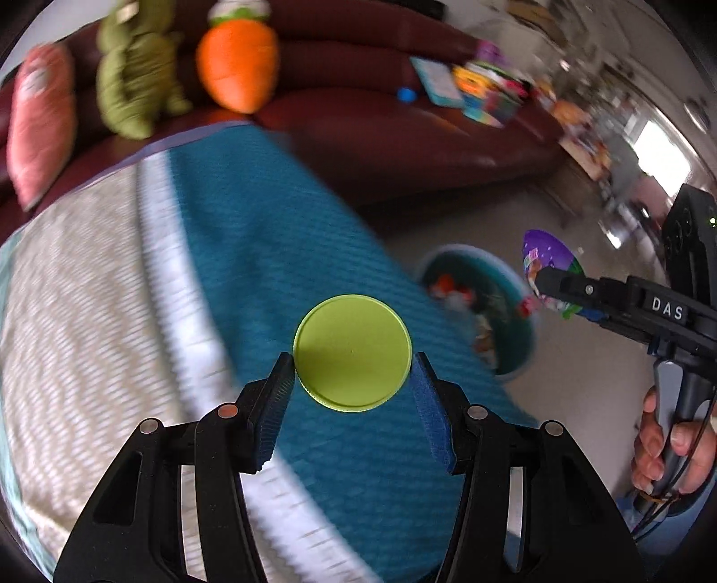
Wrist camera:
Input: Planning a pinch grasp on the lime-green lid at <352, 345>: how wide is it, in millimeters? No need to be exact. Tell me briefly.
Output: About 52 millimetres, judging by the image.
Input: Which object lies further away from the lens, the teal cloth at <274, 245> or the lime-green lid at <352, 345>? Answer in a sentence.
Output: The teal cloth is further.
